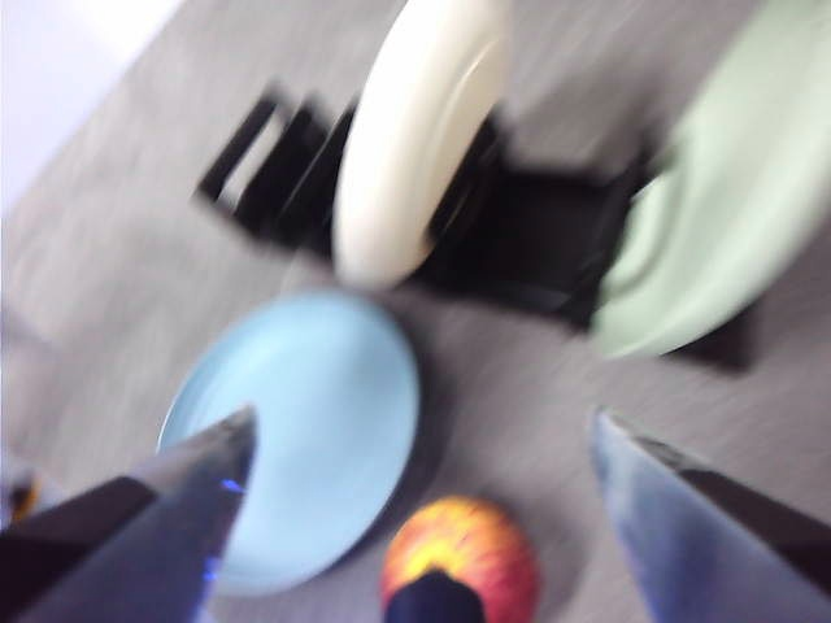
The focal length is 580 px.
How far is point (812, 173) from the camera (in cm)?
18.8
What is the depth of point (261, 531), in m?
0.374
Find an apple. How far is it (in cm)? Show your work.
Location: (461, 560)
Endpoints: (391, 544), (537, 570)
Apparent span = √((537 − 391)² + (570 − 544)²) = 148 px
Physical span ≈ 7.0 cm
Depth = focal length × physical span ÷ apparent span = 580 × 7.0 ÷ 148 = 27.4 cm
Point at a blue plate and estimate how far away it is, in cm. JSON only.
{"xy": [305, 421], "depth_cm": 40.5}
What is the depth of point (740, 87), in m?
0.305
